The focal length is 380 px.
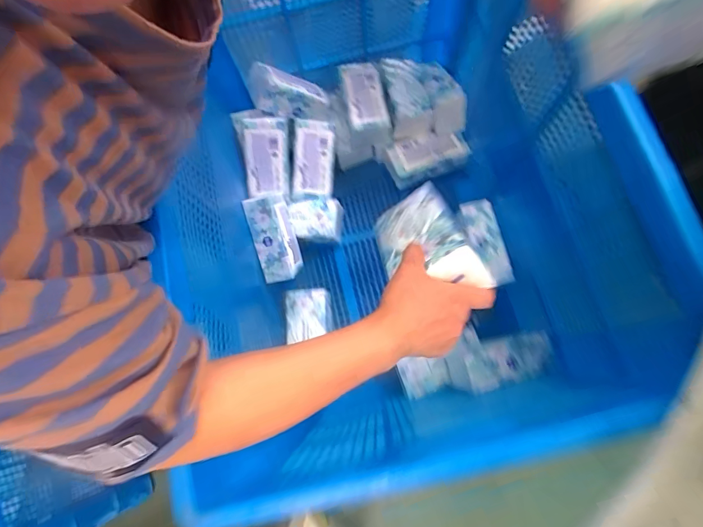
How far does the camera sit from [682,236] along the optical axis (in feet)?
1.21

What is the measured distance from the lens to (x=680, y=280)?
1.245ft

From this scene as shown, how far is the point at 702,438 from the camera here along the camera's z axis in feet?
0.97

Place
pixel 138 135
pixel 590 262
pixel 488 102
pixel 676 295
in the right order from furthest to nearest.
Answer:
pixel 488 102
pixel 590 262
pixel 676 295
pixel 138 135

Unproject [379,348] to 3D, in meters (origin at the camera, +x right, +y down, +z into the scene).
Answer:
(0.023, 0.072, 0.318)

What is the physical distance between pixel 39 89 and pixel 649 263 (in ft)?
1.74

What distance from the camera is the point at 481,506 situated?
3.247 ft

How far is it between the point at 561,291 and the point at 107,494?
1111 millimetres

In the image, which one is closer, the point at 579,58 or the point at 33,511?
the point at 579,58

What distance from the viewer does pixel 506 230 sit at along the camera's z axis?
0.75 m

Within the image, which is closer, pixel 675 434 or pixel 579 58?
pixel 675 434

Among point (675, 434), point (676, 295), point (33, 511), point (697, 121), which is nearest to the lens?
point (675, 434)

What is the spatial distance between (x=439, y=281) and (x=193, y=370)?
22.6 cm

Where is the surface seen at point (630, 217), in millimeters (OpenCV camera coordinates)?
(313, -51, 426)

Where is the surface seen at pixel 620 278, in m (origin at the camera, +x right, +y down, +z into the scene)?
(0.334, 0.018, 0.472)

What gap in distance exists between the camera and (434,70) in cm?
82.8

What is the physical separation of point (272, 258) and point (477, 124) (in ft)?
1.60

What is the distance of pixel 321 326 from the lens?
786 mm

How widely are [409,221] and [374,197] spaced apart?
460mm

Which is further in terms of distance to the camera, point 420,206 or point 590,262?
point 590,262

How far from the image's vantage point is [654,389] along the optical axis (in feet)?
1.49

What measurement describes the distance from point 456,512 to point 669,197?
3.239 ft

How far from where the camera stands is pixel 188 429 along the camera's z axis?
0.24 metres
